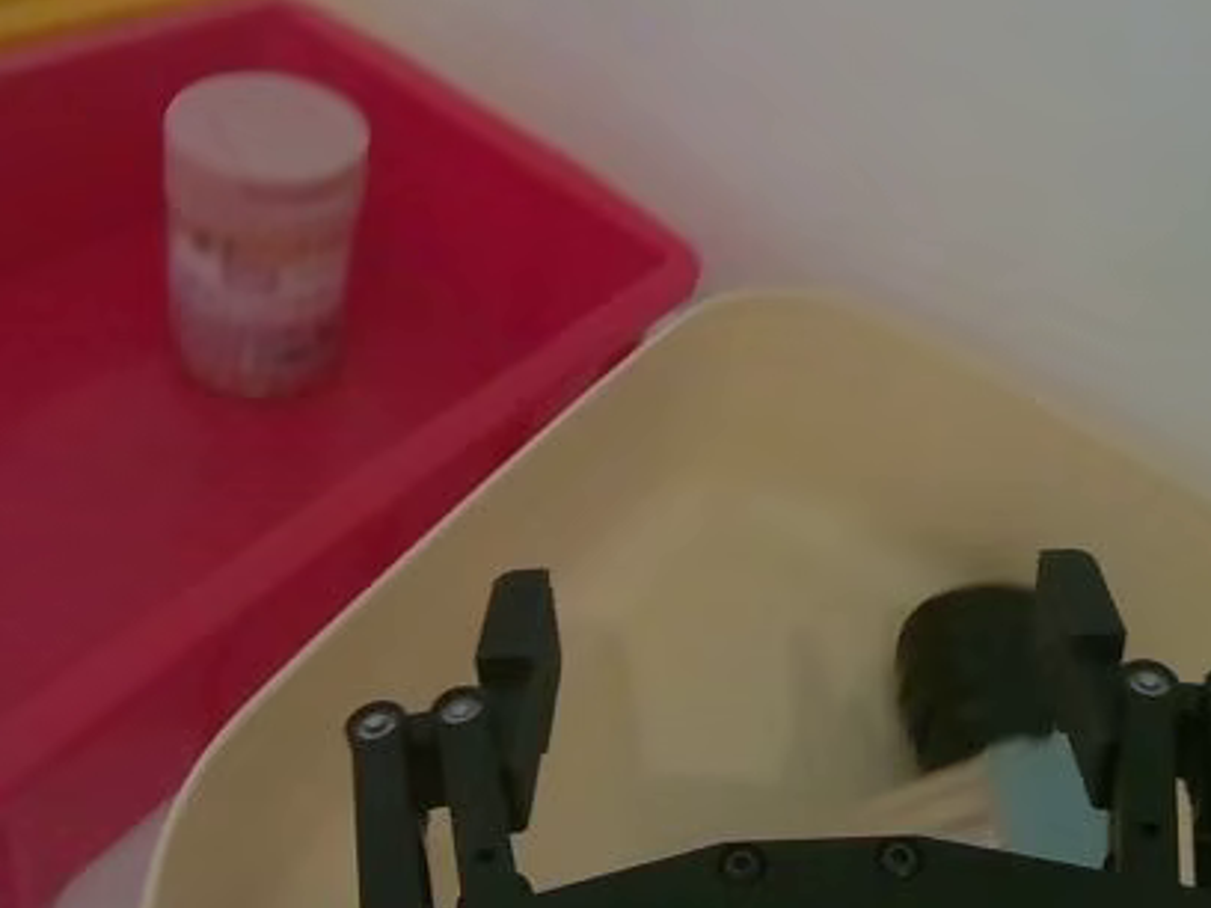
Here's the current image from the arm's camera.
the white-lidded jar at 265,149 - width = 44 millimetres
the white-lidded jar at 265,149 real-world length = 89 millimetres
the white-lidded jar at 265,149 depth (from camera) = 291 millimetres
